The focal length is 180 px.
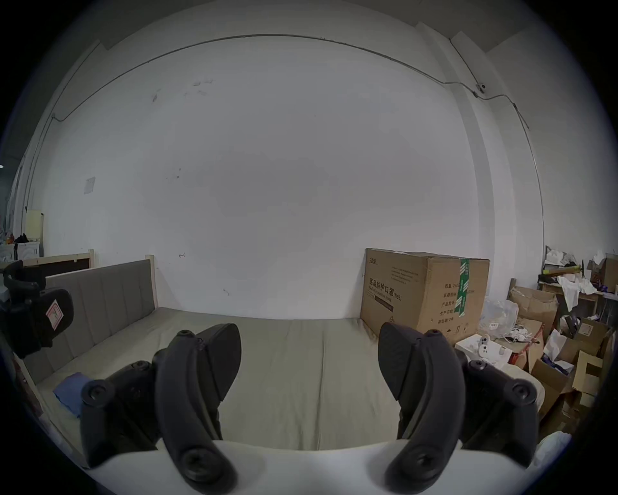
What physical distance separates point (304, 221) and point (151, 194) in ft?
3.82

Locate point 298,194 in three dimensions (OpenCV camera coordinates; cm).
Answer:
(-6.4, -33.7, 113.3)

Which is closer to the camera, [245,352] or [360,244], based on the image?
[245,352]

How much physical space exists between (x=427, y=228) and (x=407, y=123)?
0.93 meters

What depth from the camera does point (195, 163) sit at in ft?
3.34

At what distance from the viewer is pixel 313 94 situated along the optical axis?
1.09 meters

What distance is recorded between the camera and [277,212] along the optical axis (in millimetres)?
1122

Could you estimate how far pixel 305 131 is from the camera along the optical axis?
1109 millimetres

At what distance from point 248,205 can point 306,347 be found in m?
0.89

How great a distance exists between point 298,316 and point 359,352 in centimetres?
51.2

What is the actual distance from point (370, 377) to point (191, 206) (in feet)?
4.51

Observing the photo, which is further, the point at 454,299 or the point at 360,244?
the point at 360,244

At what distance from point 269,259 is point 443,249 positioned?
4.718 ft

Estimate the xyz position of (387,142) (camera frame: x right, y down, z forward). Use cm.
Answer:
(61.0, -81.6, 118.6)

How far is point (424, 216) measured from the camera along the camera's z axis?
126.6 centimetres

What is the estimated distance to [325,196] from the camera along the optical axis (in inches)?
45.57

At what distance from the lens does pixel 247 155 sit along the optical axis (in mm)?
1070

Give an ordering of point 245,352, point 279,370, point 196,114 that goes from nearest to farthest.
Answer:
point 279,370 → point 245,352 → point 196,114

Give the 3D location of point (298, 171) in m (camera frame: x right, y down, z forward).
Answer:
(-0.067, -0.495, 1.123)

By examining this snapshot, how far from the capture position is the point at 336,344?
2.794ft

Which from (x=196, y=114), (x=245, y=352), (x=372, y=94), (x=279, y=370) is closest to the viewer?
(x=279, y=370)

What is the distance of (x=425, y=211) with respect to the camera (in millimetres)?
1264

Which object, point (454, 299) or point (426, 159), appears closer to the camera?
point (454, 299)
